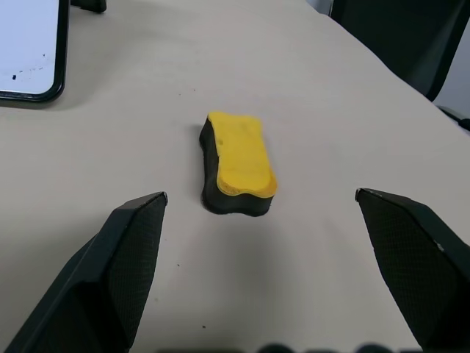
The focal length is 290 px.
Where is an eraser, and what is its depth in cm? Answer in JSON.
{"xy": [240, 184], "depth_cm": 14.0}
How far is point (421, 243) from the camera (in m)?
0.069
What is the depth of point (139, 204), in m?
0.081
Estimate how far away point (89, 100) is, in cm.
19.5
